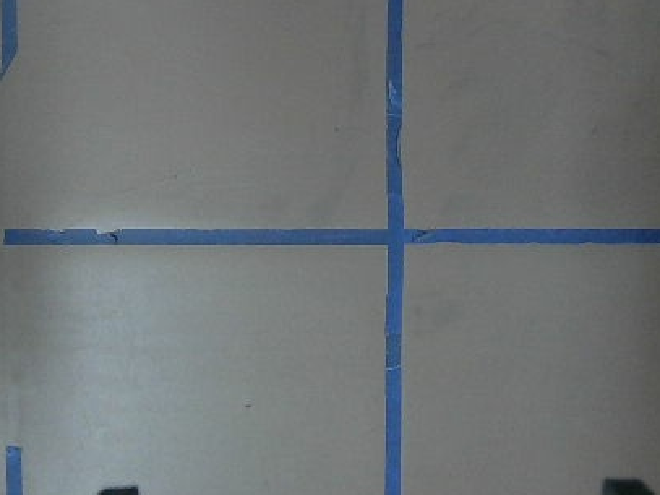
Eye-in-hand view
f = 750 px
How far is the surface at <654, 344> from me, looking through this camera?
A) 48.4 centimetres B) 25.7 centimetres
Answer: A
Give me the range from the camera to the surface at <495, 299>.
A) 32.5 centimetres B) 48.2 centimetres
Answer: B
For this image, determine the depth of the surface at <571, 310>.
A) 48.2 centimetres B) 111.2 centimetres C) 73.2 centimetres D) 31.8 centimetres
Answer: A
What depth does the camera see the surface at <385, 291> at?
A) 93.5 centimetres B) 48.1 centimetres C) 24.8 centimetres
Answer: B
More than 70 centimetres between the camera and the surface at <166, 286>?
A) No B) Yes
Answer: A
